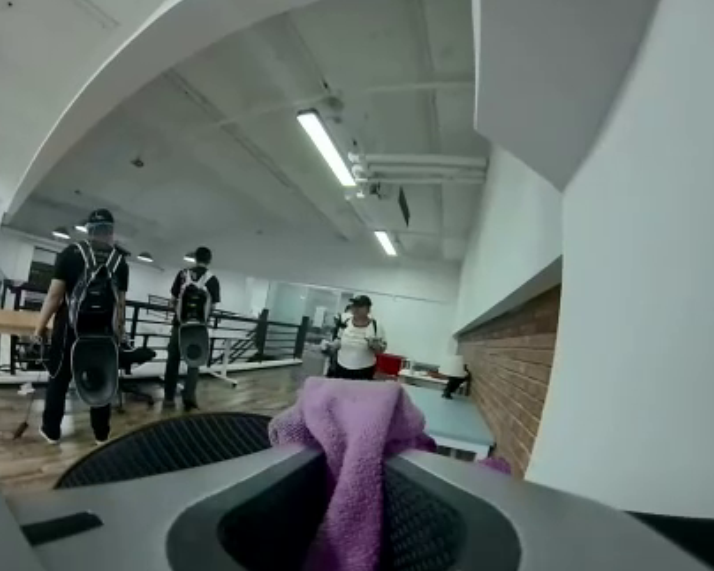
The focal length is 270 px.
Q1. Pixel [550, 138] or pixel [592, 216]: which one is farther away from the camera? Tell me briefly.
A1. Probably pixel [550, 138].

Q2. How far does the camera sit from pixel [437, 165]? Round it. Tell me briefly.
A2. About 97 in.

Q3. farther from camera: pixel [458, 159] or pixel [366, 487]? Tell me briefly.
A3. Pixel [458, 159], by depth.

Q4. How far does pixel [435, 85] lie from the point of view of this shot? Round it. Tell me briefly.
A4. Approximately 74 in.

